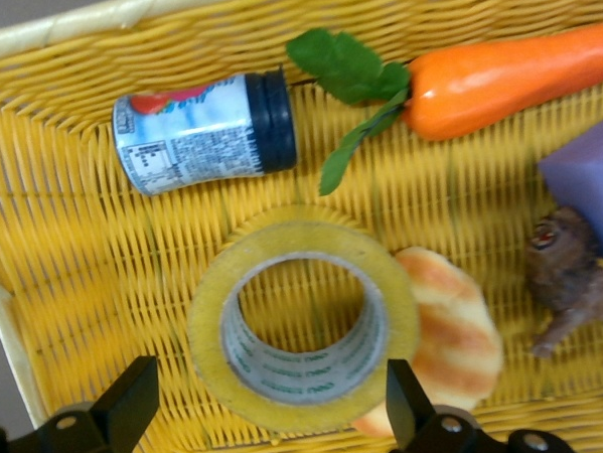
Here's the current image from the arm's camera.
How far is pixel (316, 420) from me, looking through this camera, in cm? 20.0
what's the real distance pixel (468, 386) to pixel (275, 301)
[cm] 11.8
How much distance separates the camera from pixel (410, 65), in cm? 18.8
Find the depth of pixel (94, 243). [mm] 223
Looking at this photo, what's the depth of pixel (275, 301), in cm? 23.9
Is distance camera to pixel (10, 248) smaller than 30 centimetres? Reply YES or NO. YES
